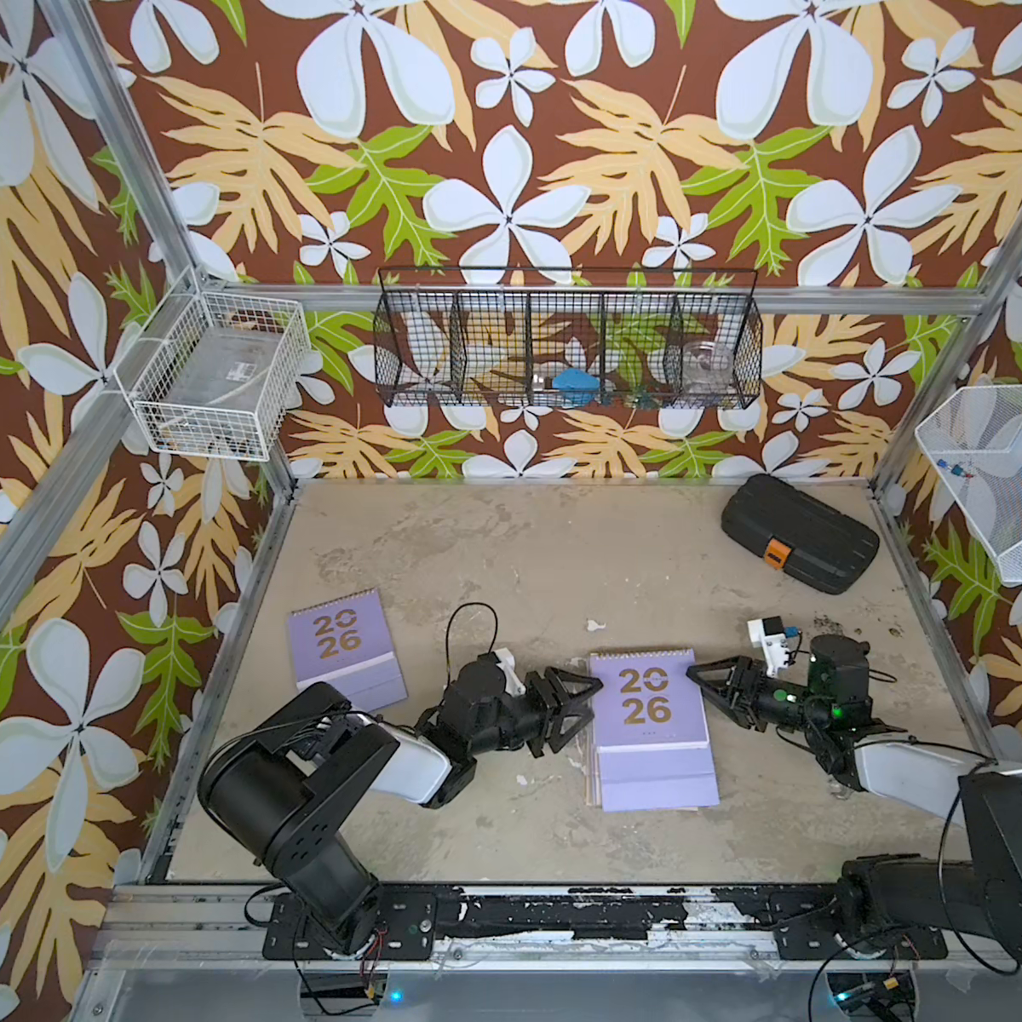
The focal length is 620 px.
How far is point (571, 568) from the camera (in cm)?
110.7
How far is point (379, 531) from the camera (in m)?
1.162
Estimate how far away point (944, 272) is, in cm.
93.6
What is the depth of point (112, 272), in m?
0.782
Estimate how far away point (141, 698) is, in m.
0.840
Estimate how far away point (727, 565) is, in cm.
111.3
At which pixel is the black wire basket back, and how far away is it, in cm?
(490, 337), 100.9 cm
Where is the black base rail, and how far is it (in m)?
(804, 921), 0.756 m
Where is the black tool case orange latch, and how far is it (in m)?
(821, 546), 1.061 m
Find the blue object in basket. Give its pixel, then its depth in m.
(578, 389), 0.945 m
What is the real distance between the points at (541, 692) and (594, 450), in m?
0.585
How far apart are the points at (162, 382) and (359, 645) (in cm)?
46.0
